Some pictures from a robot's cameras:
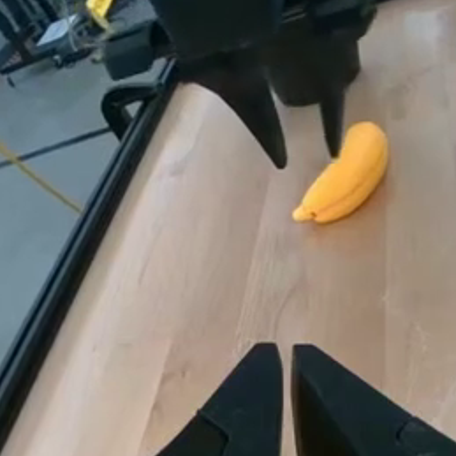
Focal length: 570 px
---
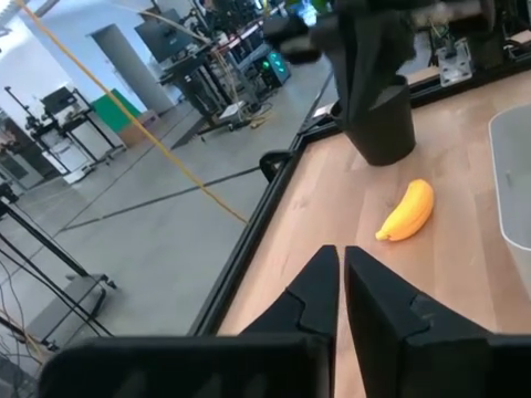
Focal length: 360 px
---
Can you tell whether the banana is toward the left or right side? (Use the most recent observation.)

right

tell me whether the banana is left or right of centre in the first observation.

right

